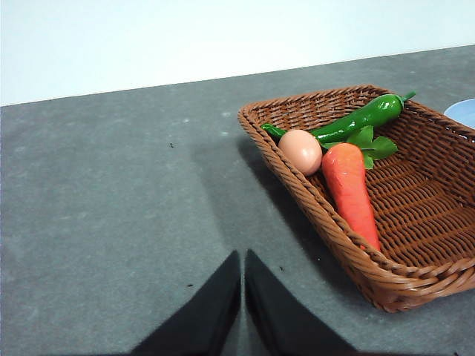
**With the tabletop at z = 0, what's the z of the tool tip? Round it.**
approx. 12 cm

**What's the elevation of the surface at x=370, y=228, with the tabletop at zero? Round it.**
approx. 4 cm

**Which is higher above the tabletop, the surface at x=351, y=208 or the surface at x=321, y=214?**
the surface at x=321, y=214

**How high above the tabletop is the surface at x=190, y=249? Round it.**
approx. 0 cm

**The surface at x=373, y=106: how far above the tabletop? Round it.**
approx. 6 cm

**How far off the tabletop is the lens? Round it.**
approx. 21 cm

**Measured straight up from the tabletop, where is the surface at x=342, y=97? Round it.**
approx. 5 cm

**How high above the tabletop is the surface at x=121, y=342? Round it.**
approx. 0 cm

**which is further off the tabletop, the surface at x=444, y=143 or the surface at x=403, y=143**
the surface at x=444, y=143

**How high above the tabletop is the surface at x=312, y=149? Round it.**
approx. 5 cm

